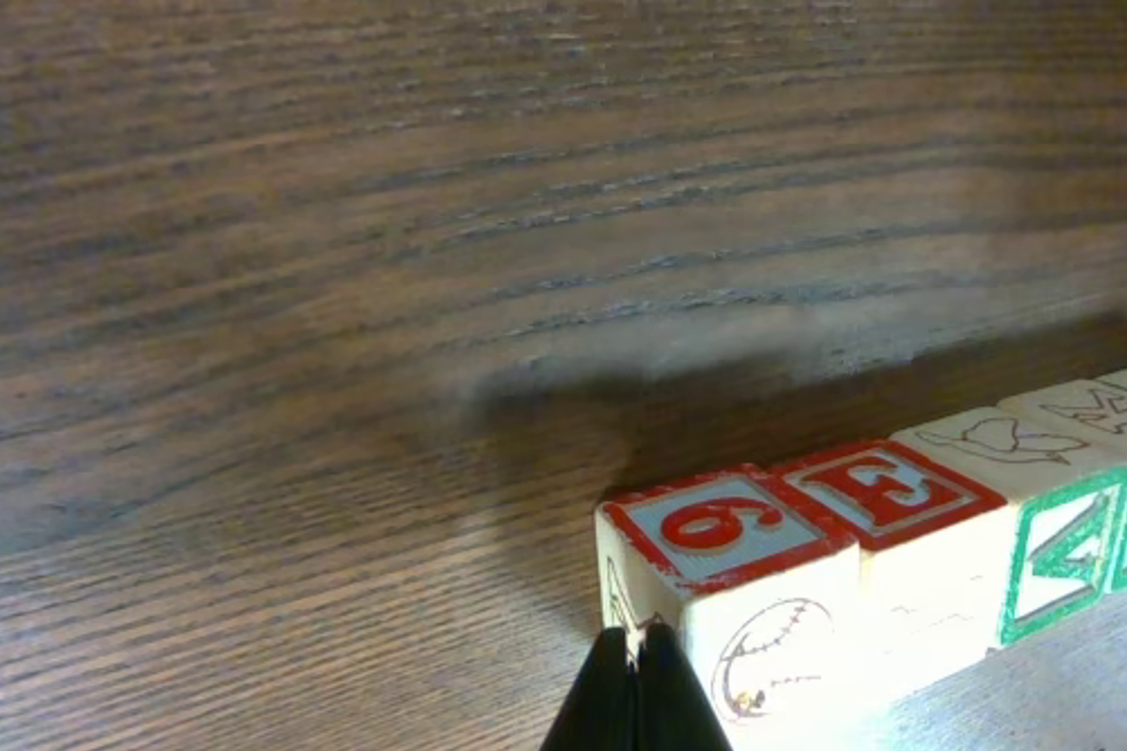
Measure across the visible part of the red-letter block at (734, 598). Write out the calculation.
Physical size ≈ 3.7 cm
Edge pixels: (708, 476), (760, 718)
Size in pixels = √((760 − 708)² + (718 − 476)²) = 248 px
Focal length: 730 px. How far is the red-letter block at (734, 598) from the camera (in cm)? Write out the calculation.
Depth = focal length × physical size / size in pixels = 730 × 3.7 / 248 = 10.9 cm
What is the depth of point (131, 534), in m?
0.09
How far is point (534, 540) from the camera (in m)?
0.11
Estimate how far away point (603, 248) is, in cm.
10.4
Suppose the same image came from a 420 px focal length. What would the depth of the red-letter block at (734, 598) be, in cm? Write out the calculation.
Depth = focal length × physical size / size in pixels = 420 × 3.7 / 248 = 6.3 cm
